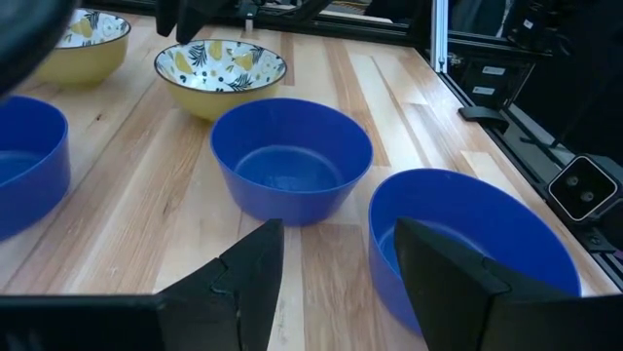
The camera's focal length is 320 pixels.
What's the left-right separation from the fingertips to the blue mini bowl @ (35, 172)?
17.5 cm left

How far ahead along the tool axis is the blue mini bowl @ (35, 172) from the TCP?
roughly 7.8 cm

